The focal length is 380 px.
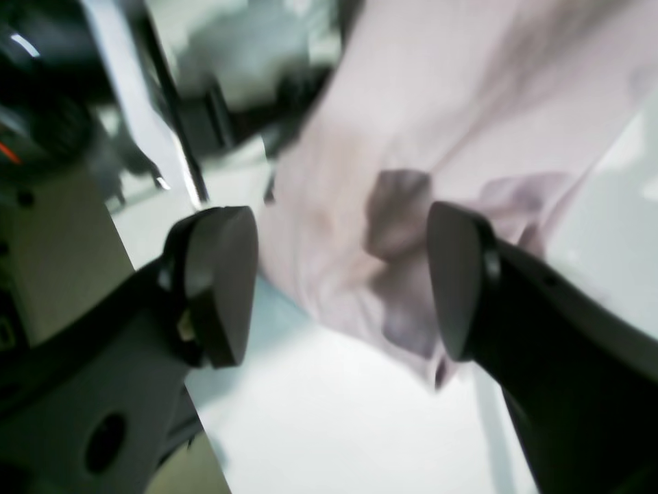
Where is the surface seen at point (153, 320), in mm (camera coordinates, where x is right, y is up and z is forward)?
(-34, -14, 74)

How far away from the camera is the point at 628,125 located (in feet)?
0.466

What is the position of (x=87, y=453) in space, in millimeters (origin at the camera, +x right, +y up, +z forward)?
(-37, -32, 58)

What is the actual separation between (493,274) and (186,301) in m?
0.064

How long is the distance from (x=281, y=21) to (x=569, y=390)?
20.4 centimetres

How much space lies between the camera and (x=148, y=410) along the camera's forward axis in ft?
0.235

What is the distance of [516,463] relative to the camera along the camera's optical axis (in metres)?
0.181

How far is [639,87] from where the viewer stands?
5.52 inches

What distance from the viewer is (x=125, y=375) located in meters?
0.066

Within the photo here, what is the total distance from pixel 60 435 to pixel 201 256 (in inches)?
1.49

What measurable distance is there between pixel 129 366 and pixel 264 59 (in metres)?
0.179

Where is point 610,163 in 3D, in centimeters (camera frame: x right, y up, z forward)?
(11.1, 3.3, 14.5)

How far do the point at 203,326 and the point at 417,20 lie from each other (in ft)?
0.533

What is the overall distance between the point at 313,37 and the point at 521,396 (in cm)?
18.2

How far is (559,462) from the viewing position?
63mm

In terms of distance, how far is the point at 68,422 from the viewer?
0.054m

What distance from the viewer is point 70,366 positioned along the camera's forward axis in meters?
0.057

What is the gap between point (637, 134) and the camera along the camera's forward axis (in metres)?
0.140
